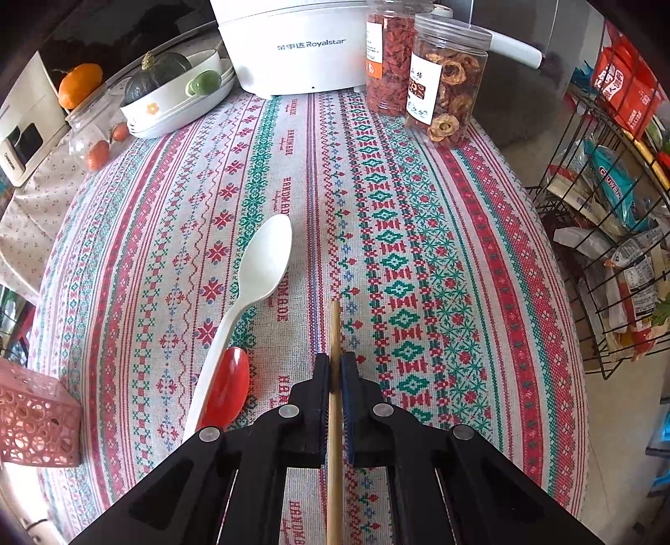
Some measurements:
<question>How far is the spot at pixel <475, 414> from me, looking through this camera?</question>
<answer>4.4 inches</answer>
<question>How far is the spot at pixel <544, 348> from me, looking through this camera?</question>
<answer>4.6 inches</answer>
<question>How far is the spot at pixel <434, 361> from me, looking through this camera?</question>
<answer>5.0 inches</answer>
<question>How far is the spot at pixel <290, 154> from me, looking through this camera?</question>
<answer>7.6 inches</answer>
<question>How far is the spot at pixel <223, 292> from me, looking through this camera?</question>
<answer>5.9 inches</answer>
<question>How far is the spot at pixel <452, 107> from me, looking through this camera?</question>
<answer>5.8 inches</answer>
